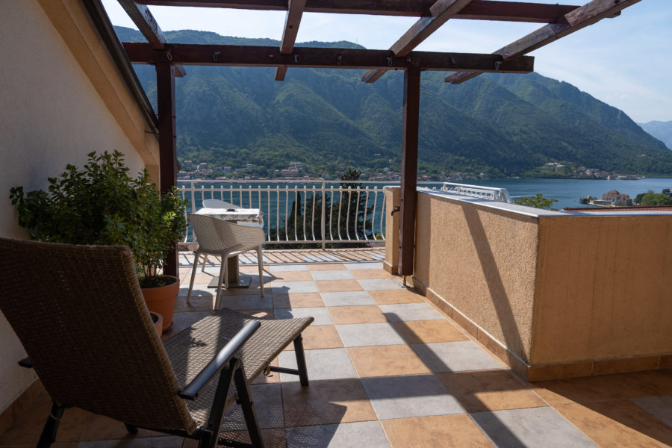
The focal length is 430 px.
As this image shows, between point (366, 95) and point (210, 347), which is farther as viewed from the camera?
point (366, 95)

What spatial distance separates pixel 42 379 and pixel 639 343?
303 cm

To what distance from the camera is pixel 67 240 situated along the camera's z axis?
2.23 metres

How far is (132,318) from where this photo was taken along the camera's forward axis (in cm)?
123

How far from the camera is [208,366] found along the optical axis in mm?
1377

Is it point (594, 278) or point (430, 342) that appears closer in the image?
point (594, 278)

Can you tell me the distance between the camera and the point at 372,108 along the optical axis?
20484 mm

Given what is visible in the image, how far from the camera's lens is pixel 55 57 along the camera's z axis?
104 inches

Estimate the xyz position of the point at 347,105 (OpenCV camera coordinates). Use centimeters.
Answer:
(55, -560, 2047)

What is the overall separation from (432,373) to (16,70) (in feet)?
9.06

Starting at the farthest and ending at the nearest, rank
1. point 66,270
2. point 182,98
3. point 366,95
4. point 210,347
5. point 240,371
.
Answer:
point 366,95
point 182,98
point 210,347
point 240,371
point 66,270

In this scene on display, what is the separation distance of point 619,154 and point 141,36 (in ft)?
78.5

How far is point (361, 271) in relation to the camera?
5.07 m

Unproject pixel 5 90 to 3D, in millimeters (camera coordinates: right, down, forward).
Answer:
(-1570, -633, 2055)

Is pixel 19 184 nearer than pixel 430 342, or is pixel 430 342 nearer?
pixel 19 184

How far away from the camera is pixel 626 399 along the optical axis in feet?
7.48

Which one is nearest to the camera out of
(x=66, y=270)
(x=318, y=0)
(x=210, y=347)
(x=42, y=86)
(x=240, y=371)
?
(x=66, y=270)

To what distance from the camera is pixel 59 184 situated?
2.51 m

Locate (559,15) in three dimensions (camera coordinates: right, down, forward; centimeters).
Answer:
(174, -162, 336)

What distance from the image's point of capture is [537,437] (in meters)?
1.95

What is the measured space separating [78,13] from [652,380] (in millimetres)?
4093

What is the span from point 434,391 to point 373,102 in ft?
64.6

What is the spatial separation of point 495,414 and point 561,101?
1166 inches
